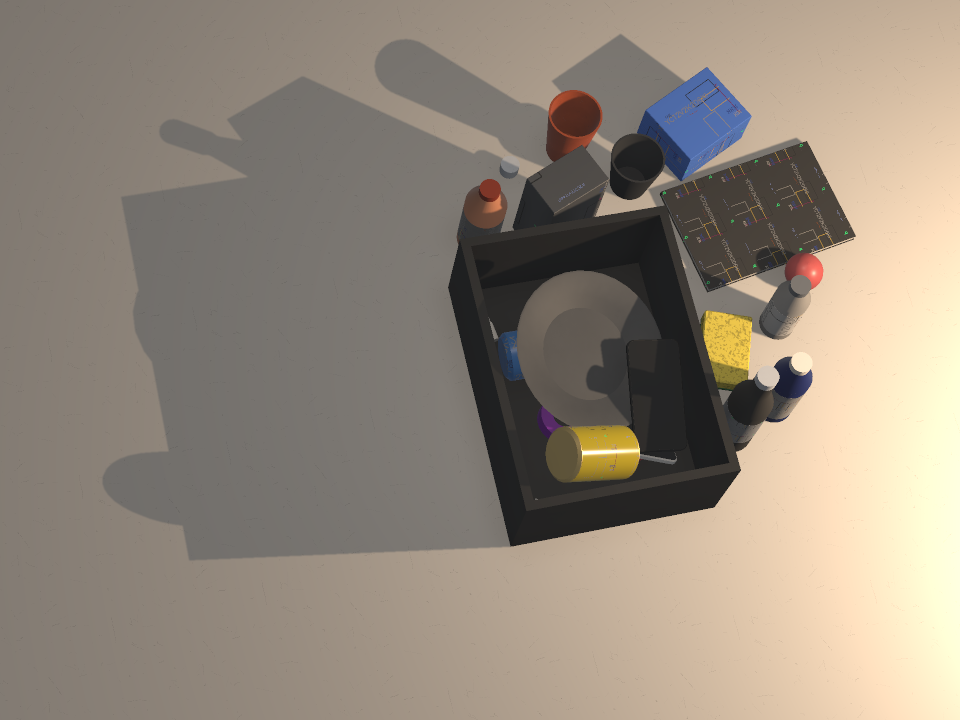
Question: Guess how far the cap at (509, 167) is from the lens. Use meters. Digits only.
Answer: 3.15

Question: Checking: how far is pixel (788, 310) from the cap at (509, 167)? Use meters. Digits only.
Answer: 0.47

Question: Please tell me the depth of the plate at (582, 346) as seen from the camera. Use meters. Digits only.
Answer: 2.93

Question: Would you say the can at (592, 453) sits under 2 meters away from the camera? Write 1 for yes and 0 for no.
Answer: 0

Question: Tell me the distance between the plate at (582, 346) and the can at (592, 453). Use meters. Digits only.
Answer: 0.20

